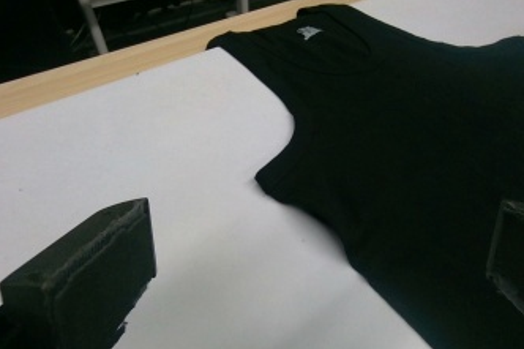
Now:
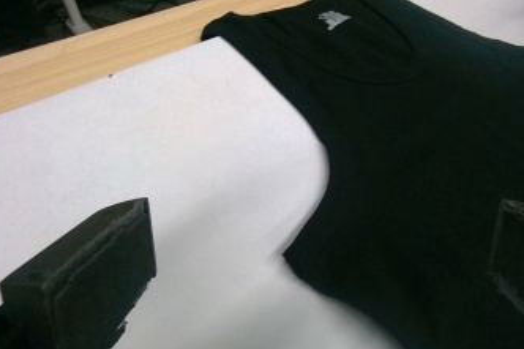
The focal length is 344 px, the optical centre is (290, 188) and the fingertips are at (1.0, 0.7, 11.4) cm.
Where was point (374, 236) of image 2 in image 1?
[323, 169]
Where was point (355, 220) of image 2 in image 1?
[310, 159]
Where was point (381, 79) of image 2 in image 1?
[341, 71]
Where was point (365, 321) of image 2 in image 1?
[310, 218]
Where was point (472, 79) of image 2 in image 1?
[416, 70]
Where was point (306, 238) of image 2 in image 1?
[272, 168]
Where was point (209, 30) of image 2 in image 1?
[212, 43]
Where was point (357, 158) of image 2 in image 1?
[316, 122]
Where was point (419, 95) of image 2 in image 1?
[371, 81]
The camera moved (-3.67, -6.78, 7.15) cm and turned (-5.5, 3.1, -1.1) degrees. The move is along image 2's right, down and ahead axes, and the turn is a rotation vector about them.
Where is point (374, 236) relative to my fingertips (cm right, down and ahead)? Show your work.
Same point in image 1: (323, 169)
Lens distortion: small
Corrected for the turn = (323, 169) rotated by (5.5, -3.1, 1.1) degrees = (305, 136)
Shift in y = 136 - 236 = -100 px
Pixels from centre = 136 - 188 = -52 px
Depth = (focal length * move down - pixels from centre * move ahead) / shift = (344 * (-6.78) - (-52) * 7.15) / (-100) = (-2332.32 - (-371.8)) / (-100) = -1960.52 / (-100) = 19.6 cm
Right of the camera = (x - centre x) * depth / focal length = (374 - 290) * 19.6 / 344 = 4.8 cm
Down from the camera = (y - centre y) * depth / focal length = (236 - 188) * 19.6 / 344 = 2.7 cm
From the fingertips = (right, down, depth) - fingertips = (4.8, 2.7, 19.6) - (1.0, 0.7, 11.4) = (3.8, 2.0, 8.2) cm
Between the fingers? no
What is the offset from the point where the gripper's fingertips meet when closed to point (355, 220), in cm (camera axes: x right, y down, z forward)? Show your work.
Same point in image 1: (310, 159)
Lens distortion: small
Corrected for the turn = (310, 159) rotated by (5.5, -3.1, 1.1) degrees = (292, 126)
Shift in y = 126 - 220 = -94 px
Pixels from centre = 126 - 188 = -62 px
Depth = (focal length * move down - pixels from centre * move ahead) / shift = (344 * (-6.78) - (-62) * 7.15) / (-94) = (-2332.32 - (-443.3)) / (-94) = -1889.02 / (-94) = 20.1 cm
Right of the camera = (x - centre x) * depth / focal length = (355 - 290) * 20.1 / 344 = 3.8 cm
Down from the camera = (y - centre y) * depth / focal length = (220 - 188) * 20.1 / 344 = 1.9 cm
From the fingertips = (right, down, depth) - fingertips = (3.8, 1.9, 20.1) - (1.0, 0.7, 11.4) = (2.8, 1.2, 8.7) cm
Between the fingers? no
